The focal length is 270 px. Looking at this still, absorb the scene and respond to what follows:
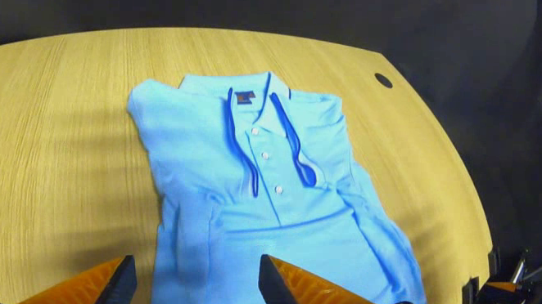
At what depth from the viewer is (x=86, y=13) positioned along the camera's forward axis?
0.29 meters

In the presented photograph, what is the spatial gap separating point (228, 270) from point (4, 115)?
36.9 centimetres

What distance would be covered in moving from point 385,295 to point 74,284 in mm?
335

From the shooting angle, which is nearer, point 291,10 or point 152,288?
point 152,288

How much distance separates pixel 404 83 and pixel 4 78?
34.84 inches

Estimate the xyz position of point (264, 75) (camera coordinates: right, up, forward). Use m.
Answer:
(-0.005, 0.137, 0.402)

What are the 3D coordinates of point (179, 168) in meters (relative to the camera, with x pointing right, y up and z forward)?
(-0.095, -0.020, 0.260)

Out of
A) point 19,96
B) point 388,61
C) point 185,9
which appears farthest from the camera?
point 388,61

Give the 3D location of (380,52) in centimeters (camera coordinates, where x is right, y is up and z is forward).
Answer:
(33.2, 31.1, 65.9)

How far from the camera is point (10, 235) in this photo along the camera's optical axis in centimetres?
15.0

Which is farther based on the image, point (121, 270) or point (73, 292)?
point (121, 270)

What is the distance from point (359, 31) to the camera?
0.55 meters

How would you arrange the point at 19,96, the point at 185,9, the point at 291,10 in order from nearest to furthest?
the point at 19,96, the point at 185,9, the point at 291,10

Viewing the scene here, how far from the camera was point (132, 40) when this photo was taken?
38.0 centimetres

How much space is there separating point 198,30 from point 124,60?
0.545 feet

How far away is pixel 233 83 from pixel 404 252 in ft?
1.19

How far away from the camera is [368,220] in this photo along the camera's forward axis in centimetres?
31.5

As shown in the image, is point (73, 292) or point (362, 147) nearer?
point (73, 292)

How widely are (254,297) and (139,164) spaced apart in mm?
202

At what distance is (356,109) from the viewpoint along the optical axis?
1.507 feet

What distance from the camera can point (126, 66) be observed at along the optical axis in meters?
0.34

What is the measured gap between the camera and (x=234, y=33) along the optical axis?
0.47 meters

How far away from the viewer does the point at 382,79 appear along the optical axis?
58.6 cm
